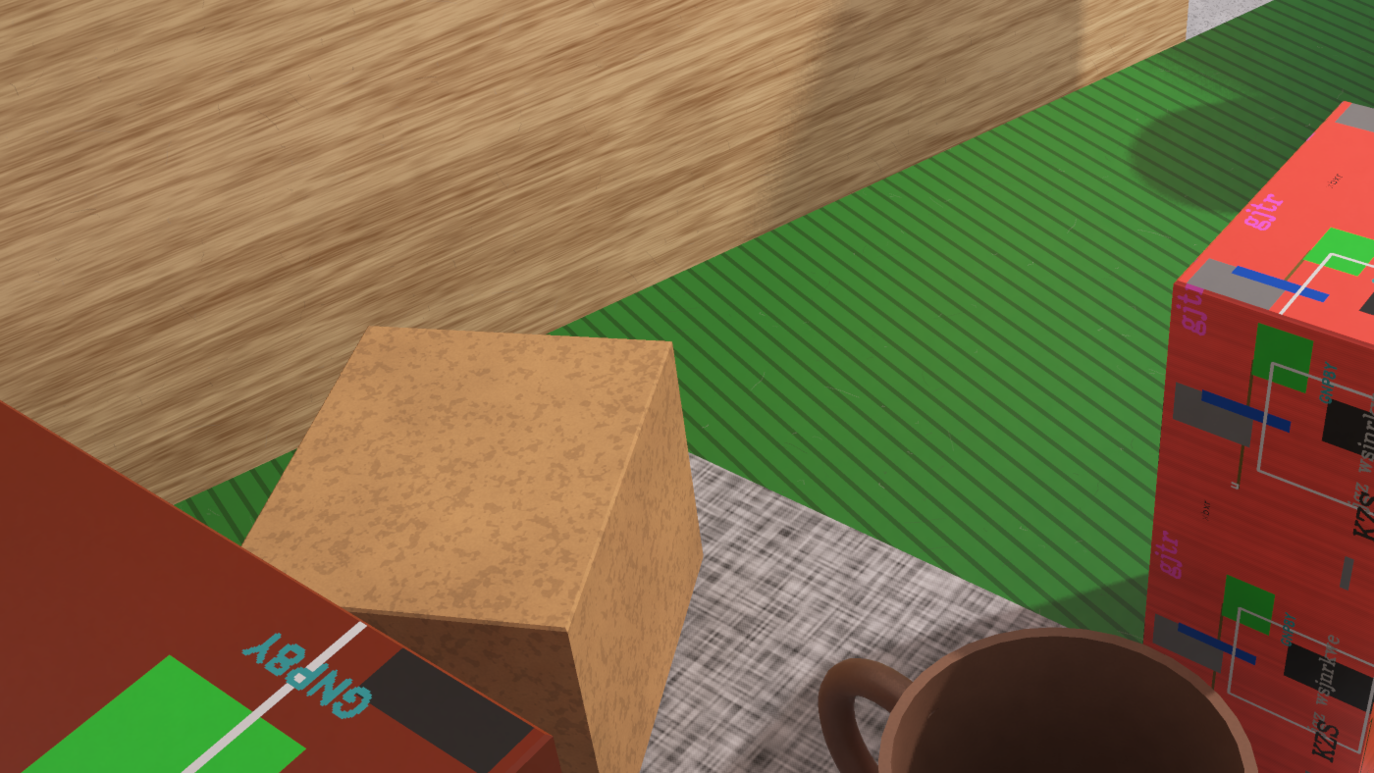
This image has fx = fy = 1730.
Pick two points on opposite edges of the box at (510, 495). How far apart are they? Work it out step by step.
Physical size ≈ 13.5 cm
Opposite edges: (330, 391), (690, 599)
Size in pixels = √((690 − 330)² + (599 − 391)²) = 416 px
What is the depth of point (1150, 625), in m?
0.493
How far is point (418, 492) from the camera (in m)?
0.493
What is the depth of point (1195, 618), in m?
0.480
